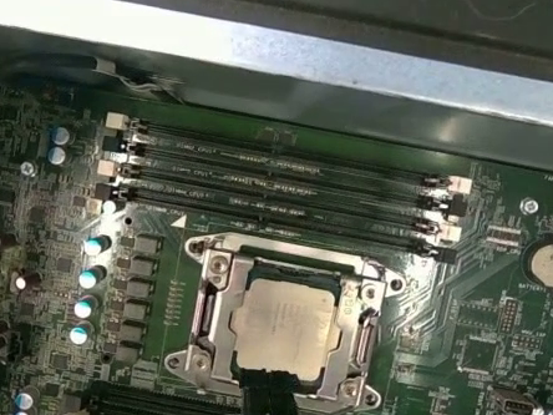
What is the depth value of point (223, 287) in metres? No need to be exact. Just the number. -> 0.23
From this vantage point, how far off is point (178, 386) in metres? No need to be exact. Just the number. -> 0.23
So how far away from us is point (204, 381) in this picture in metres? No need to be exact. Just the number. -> 0.23
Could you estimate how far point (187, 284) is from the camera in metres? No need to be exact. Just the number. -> 0.23
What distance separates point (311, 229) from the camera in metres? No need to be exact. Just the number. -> 0.23
